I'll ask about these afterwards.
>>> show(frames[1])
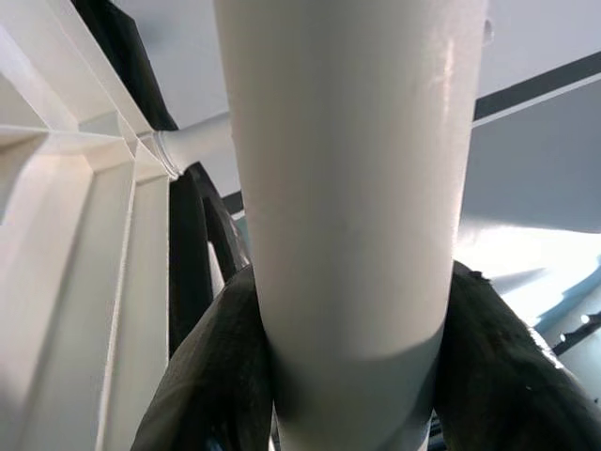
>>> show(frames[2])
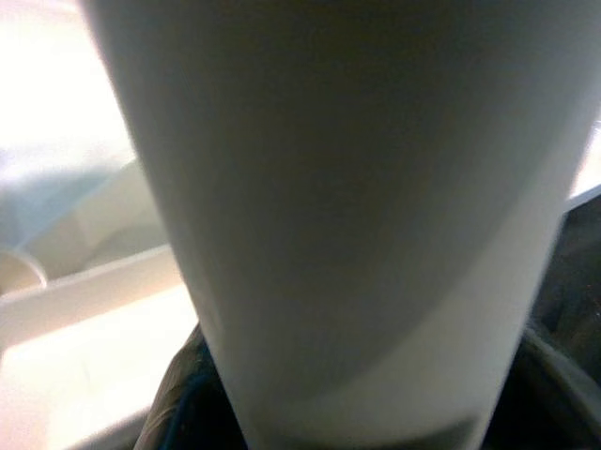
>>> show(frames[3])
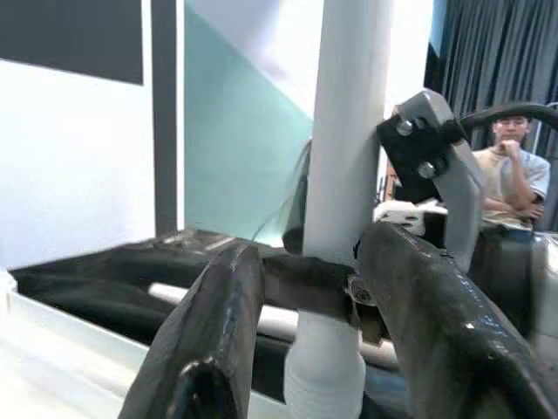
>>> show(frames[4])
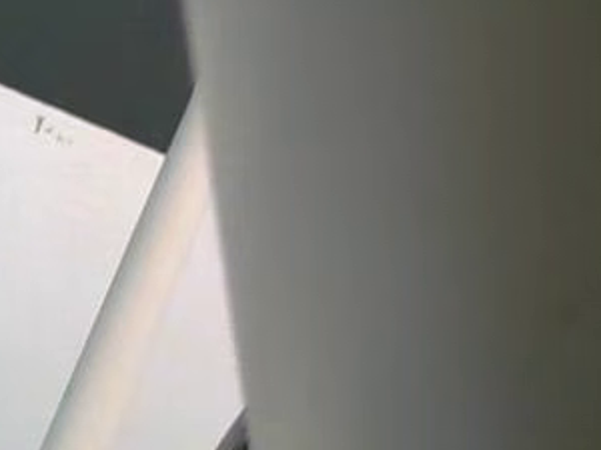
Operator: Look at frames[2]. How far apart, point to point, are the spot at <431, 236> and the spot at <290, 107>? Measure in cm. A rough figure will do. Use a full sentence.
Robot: Measured point to point, the spot at <431, 236> and the spot at <290, 107> are 2 cm apart.
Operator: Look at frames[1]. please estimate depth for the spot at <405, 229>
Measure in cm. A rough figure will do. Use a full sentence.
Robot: The range from the camera to the spot at <405, 229> is 6 cm.
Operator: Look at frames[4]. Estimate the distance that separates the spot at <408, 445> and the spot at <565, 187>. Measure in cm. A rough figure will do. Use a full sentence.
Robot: Taking depth into account, the spot at <408, 445> and the spot at <565, 187> are 2 cm apart.
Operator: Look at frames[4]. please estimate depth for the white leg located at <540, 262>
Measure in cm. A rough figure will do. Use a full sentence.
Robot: By my estimate, the white leg located at <540, 262> is 5 cm from the camera.
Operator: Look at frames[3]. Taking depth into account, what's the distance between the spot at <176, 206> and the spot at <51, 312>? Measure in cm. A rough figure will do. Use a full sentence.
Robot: The Euclidean distance from the spot at <176, 206> to the spot at <51, 312> measures 52 cm.
